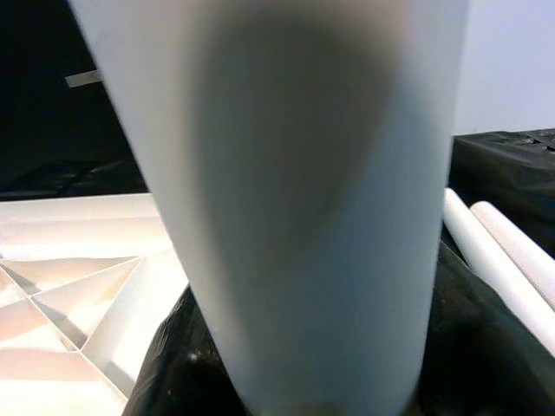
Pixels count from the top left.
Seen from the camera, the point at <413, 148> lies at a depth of 5.1 cm.
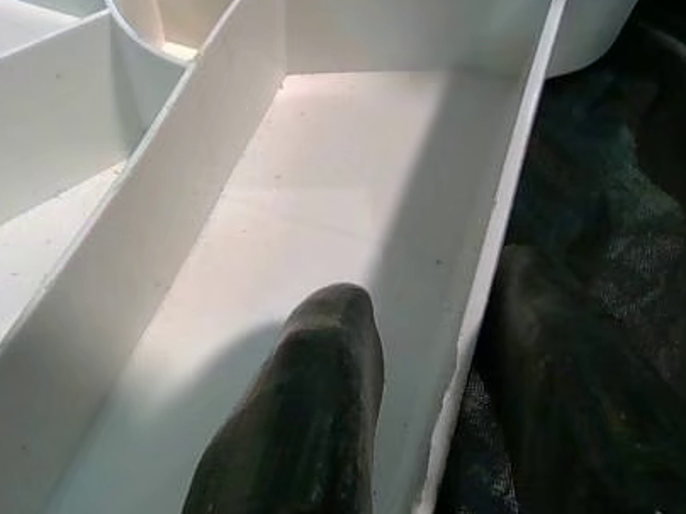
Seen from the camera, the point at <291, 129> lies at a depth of 16.3 cm.
